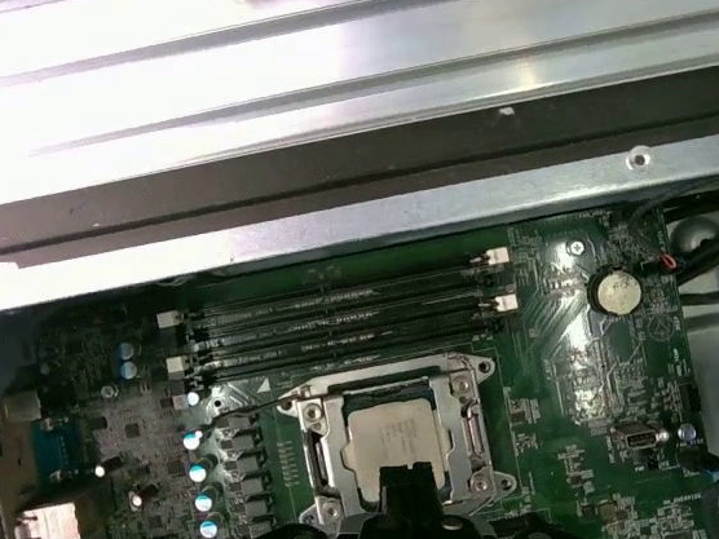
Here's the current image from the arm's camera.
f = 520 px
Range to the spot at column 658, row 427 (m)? 0.224 meters
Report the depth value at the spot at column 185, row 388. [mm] 224 millimeters
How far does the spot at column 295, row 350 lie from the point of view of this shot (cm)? 23.9 centimeters
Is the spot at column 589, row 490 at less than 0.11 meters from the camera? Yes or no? no
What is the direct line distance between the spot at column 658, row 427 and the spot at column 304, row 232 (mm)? 212 millimeters
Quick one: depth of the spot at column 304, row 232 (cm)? 9.1 centimeters
